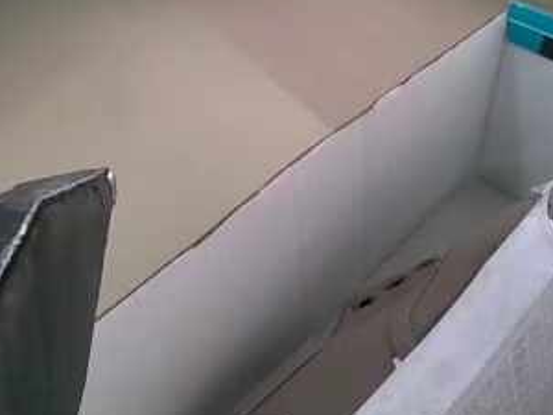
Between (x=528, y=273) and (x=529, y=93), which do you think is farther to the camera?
(x=529, y=93)

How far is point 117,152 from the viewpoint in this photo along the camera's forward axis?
367 mm

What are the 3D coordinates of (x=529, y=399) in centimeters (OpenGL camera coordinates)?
(7.5, -5.6, -21.8)

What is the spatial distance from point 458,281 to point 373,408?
0.181ft

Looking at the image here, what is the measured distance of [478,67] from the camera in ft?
0.978

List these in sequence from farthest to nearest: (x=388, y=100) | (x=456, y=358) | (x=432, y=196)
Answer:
(x=432, y=196)
(x=388, y=100)
(x=456, y=358)

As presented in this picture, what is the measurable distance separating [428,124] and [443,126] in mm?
13

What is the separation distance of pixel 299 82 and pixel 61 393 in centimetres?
34.8

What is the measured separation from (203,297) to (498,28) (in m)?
0.165

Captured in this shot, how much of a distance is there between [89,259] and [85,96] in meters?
0.326

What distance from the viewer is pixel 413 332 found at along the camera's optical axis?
21.5 centimetres

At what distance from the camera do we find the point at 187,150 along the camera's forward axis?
1.209ft

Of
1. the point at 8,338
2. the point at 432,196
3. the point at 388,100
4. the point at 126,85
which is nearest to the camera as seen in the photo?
the point at 8,338

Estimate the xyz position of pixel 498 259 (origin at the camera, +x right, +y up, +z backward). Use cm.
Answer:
(6.6, -1.5, -21.7)

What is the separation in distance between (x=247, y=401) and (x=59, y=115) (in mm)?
190

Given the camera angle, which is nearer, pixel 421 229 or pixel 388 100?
pixel 388 100

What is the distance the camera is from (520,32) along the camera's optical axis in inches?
11.65

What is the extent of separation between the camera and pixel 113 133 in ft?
1.239

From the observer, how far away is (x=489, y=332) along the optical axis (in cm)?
20.5

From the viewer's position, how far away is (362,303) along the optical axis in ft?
0.825

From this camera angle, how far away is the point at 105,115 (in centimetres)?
38.8

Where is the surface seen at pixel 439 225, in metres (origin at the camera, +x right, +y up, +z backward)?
(0.073, -0.008, -0.328)
